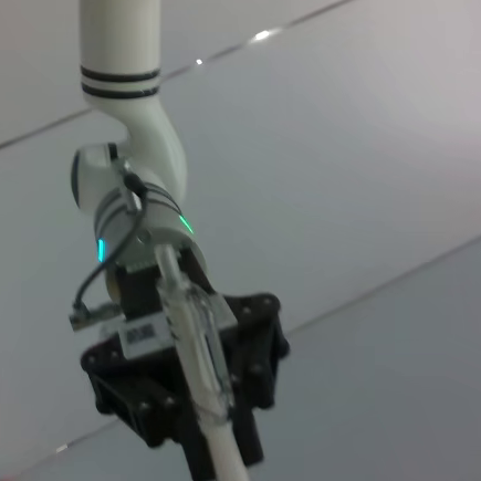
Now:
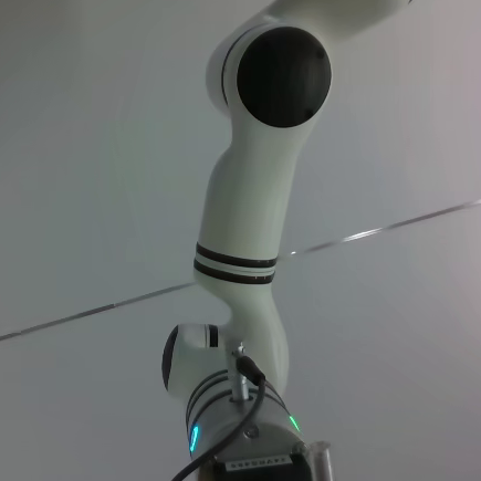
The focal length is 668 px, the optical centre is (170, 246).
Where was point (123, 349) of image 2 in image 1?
[37, 182]
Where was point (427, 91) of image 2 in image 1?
out of view
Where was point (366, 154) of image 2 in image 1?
out of view
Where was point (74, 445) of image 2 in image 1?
[3, 278]
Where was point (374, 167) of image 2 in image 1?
out of view
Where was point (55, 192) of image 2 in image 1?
out of view
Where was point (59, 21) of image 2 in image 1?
out of view
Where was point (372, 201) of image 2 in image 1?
out of view
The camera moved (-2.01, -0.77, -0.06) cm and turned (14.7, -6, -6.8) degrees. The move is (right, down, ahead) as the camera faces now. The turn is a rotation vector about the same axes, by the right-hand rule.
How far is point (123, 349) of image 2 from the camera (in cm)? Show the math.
In image 1: (37, 182)
Lens distortion: small
Without the rotation = (37, 182) rotated by (-14.7, 6, 6.8) degrees = (106, 343)
Parallax in x = 106 - 123 = -17 px
Pixels from centre = 106 - 170 = -64 px
Depth = (focal length * move right - pixels from centre * move ahead) / parallax = (668 * (-2.01) - (-64) * (-0.06)) / (-17) = (-1342.68 - 3.84) / (-17) = -1346.52 / (-17) = 79.2 cm
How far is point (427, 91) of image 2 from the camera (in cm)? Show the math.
In image 1: out of view, so can't triangulate
Depth: about 80.6 cm
